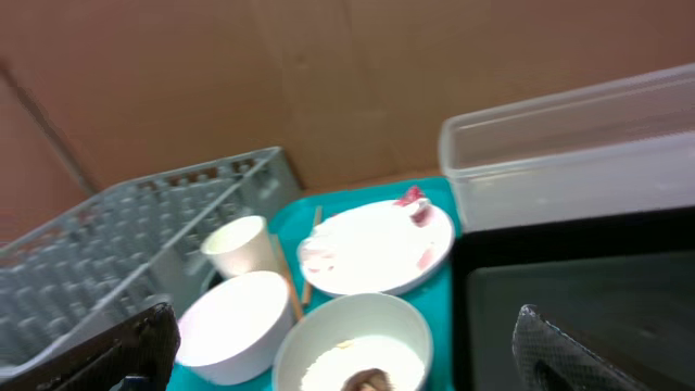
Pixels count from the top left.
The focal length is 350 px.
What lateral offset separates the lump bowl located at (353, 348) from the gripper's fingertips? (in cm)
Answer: right: 0.7 cm
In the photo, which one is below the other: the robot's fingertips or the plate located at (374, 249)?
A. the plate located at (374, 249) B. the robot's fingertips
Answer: B.
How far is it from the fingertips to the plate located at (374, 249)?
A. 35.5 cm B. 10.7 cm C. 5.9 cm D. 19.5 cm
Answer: A.
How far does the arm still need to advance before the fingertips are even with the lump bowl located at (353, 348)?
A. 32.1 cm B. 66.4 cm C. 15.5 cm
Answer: C.
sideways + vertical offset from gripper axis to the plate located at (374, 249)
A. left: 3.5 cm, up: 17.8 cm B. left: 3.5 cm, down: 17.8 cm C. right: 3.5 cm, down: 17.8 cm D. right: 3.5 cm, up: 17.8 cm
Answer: C.
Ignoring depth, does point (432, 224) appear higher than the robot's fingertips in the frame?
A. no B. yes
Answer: B.
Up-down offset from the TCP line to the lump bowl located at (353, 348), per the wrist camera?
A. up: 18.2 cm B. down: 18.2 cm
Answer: B.
